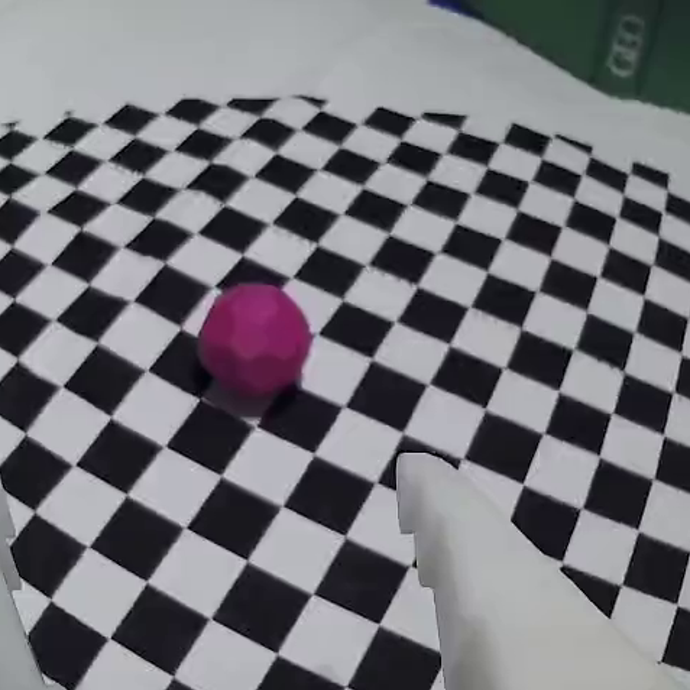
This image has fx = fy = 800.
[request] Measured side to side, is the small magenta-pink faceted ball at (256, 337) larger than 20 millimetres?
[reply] yes
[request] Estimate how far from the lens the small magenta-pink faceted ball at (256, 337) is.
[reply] Estimated at 22.3 centimetres.
